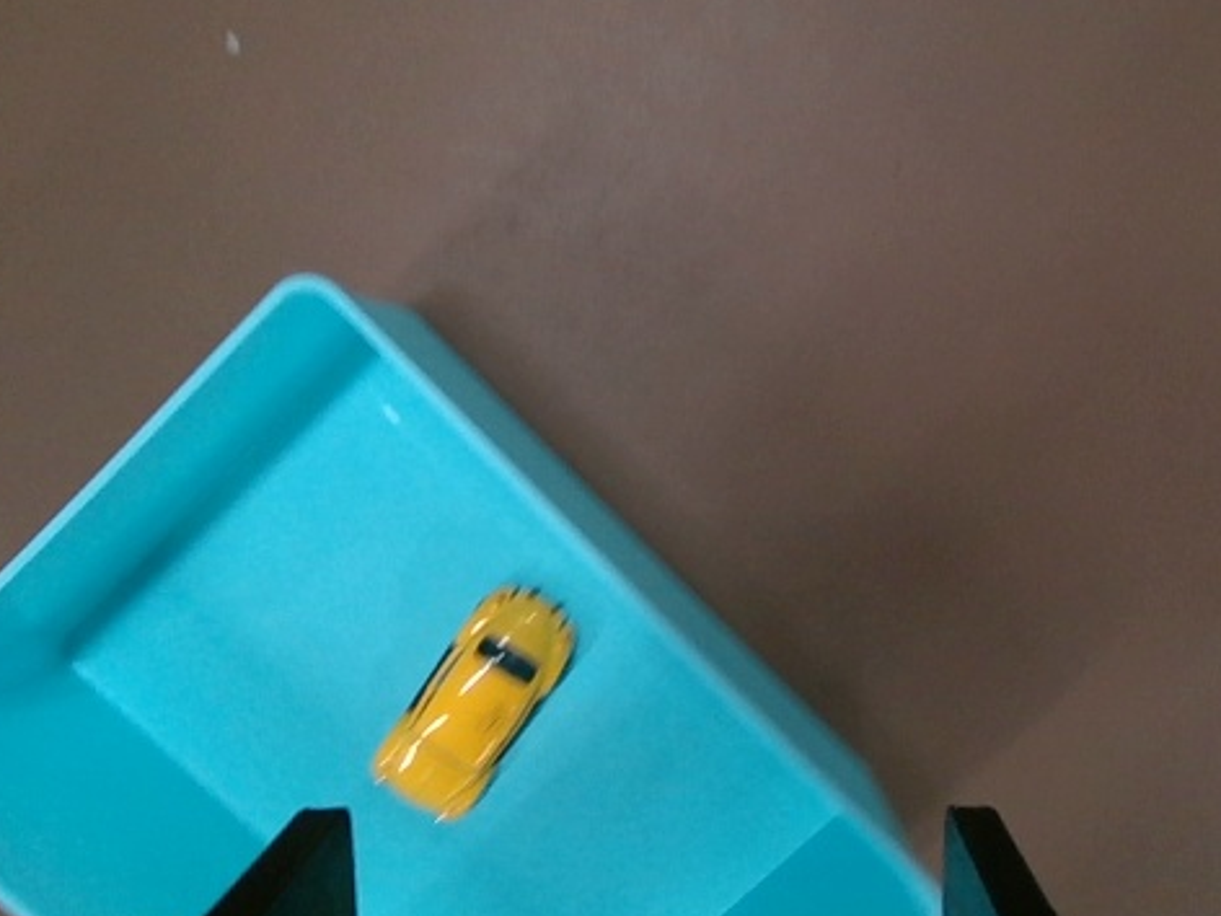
Would a ruler show the yellow beetle car as wider than 2 centimeters? True or false? Answer: True.
Guess the length of the yellow beetle car. Roughly is fine. Answer: 10 centimeters.
